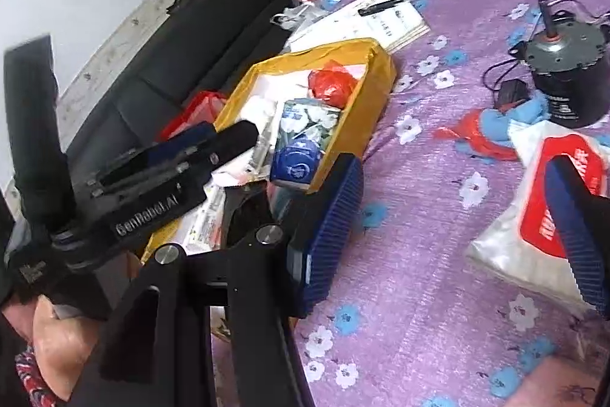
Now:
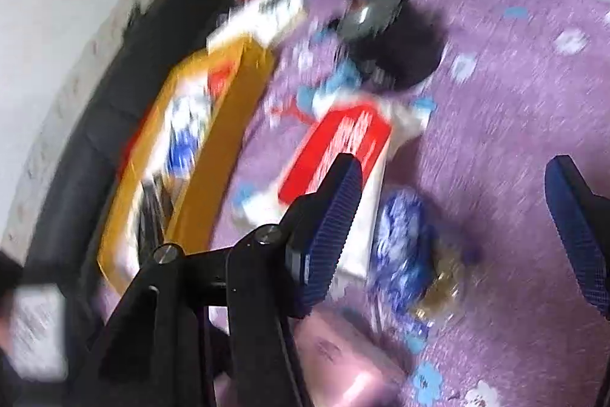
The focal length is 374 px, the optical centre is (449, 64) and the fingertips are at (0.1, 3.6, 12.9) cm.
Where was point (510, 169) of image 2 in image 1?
out of view
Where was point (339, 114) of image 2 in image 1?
[558, 146]
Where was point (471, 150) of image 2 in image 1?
out of view
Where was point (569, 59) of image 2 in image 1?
out of view
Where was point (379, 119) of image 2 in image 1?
[595, 157]
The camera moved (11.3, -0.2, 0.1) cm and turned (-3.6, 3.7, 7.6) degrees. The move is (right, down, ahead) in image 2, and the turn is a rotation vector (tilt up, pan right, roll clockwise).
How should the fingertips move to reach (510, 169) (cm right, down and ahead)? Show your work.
In image 1: out of view, so can't triangulate
Estimated depth: about 18.3 cm
Right of the camera: about 3.1 cm
Down from the camera: about 5.3 cm
Offset = (right, down, depth) - fingertips = (3.1, 5.3, 18.3) - (0.1, 3.6, 12.9) = (3.0, 1.7, 5.4) cm
Would the fingertips close on that exact spot? no
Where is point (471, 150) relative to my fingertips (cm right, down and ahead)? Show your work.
In image 1: out of view, so can't triangulate
Estimated depth: about 20.2 cm
Right of the camera = (x - centre x) * depth / focal length = (471 - 449) * 20.2 / 374 = 1.2 cm
Down from the camera = (y - centre y) * depth / focal length = (150 - 64) * 20.2 / 374 = 4.6 cm
Offset = (right, down, depth) - fingertips = (1.2, 4.6, 20.2) - (0.1, 3.6, 12.9) = (1.1, 1.0, 7.3) cm
Would the fingertips close on that exact spot? no
